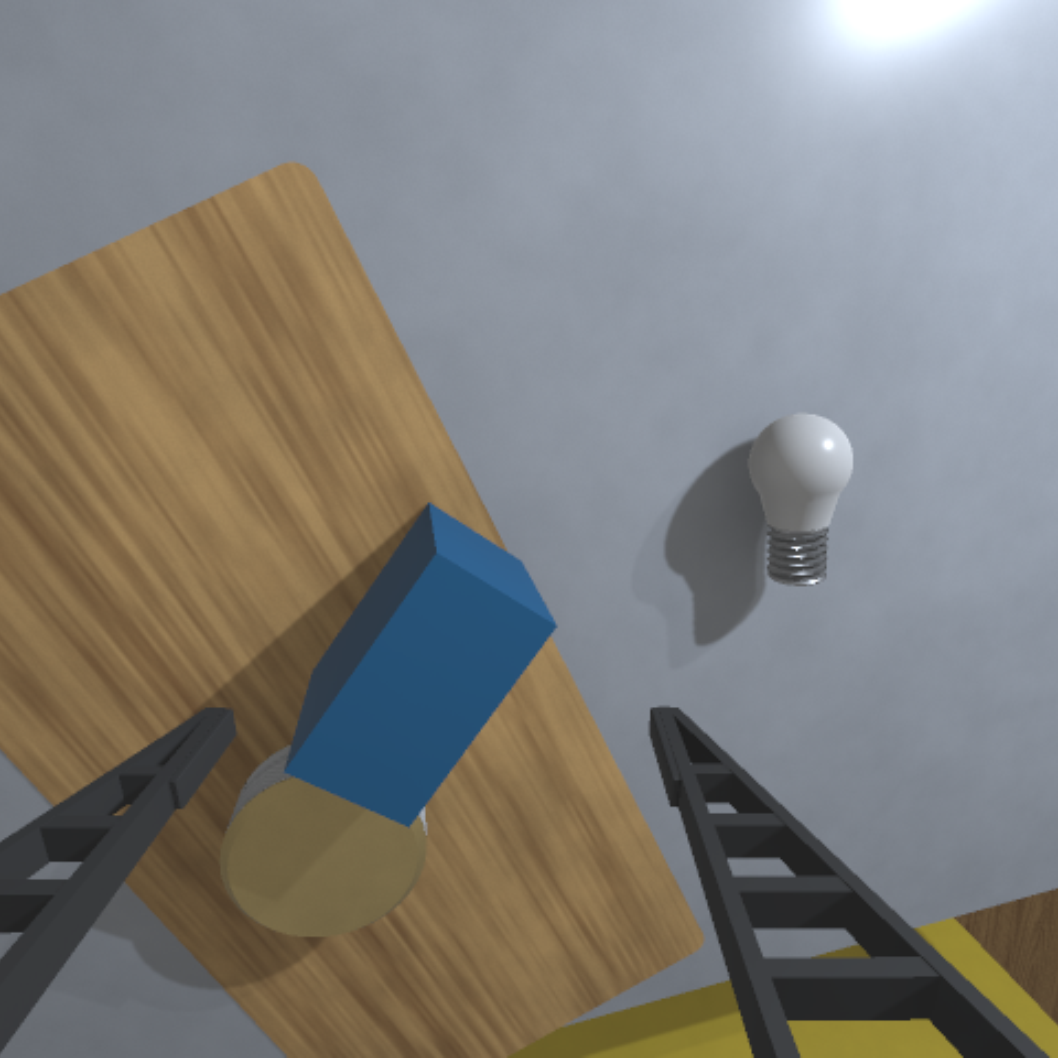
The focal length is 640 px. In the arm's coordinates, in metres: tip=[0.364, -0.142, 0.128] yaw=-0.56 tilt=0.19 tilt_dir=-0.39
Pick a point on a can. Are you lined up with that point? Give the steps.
Can: at (316, 856)
Where the gripper would land: (429, 594)
Error right in the picture ≈ -0.052 m
Error up in the picture ≈ -0.127 m
Picture right, in the arm's axes = (cos(yaw), sin(yaw)) = (cos(-0.56), sin(-0.56)) = (0.847, -0.531)
Picture up, in the arm's axes = (-sin(yaw), cos(yaw)) = (0.531, 0.847)
Move = error right · picture right + error up · picture up = -0.052 · (0.847, -0.531) + (-0.127) · (0.531, 0.847) = (-0.111, -0.080) m
New position = tip + move = (0.364, -0.142) + (-0.111, -0.080) = (0.253, -0.222) m
Distance to move = √((-0.111)² + (-0.080)²) = 0.137 m
Lined up (within 0.02 m)? 0.137 ≥ 0.02, so no
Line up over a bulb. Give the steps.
Bulb: at (799, 492)
Where the gripper would land: (429, 594)
Error right in the picture ≈ 0.153 m
Error up in the picture ≈ 0.019 m
Picture right, in the arm's axes = (cos(yaw), sin(yaw)) = (cos(-0.56), sin(-0.56)) = (0.847, -0.531)
Picture up, in the arm's axes = (-sin(yaw), cos(yaw)) = (0.531, 0.847)
Move = error right · picture right + error up · picture up = 0.153 · (0.847, -0.531) + 0.019 · (0.531, 0.847) = (0.140, -0.065) m
New position = tip + move = (0.364, -0.142) + (0.140, -0.065) = (0.504, -0.207) m
Distance to move = √(0.140² + (-0.065)²) = 0.154 m
Lined up already (within 0.02 m)? 0.154 ≥ 0.02, so no
